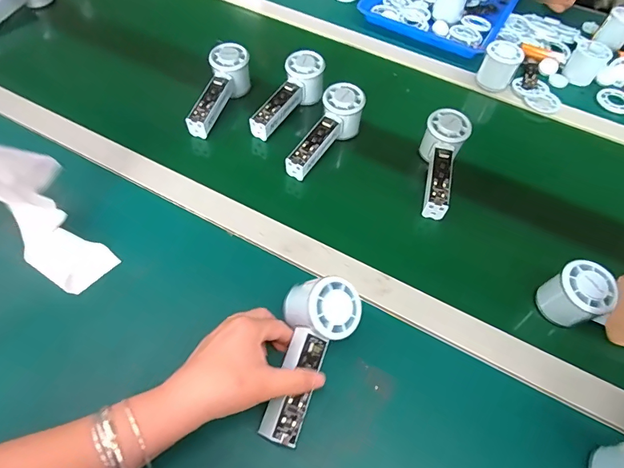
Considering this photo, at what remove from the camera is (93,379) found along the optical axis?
55.0cm

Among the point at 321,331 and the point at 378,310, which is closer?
the point at 321,331

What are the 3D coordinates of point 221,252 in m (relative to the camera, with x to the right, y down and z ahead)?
(-0.136, 0.028, 0.611)

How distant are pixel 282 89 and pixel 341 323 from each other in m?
0.373

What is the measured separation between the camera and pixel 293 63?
60.2 centimetres

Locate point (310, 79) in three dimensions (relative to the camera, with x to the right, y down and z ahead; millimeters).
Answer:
(-3, -228, 601)

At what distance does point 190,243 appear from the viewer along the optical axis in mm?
606

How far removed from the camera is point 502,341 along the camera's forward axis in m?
0.431

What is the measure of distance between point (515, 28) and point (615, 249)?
586 mm

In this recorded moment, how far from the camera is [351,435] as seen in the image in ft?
1.413

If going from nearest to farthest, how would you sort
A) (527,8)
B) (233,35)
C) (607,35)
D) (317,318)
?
(317,318)
(607,35)
(527,8)
(233,35)

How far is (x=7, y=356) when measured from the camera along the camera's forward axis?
1.641ft

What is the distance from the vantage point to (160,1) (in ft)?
3.757

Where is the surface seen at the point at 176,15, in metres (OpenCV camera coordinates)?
(-0.396, -0.638, 1.195)

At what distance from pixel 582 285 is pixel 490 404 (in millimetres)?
154

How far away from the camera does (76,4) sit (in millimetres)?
1150

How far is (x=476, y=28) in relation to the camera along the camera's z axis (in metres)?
0.758

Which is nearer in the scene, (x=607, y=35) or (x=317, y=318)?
(x=317, y=318)

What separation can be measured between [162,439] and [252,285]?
1.052 ft

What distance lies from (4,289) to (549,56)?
0.900 meters

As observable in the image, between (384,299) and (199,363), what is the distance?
220 millimetres

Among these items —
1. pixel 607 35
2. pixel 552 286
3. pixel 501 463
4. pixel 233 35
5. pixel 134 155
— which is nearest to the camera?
pixel 501 463

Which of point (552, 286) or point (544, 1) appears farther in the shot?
point (544, 1)
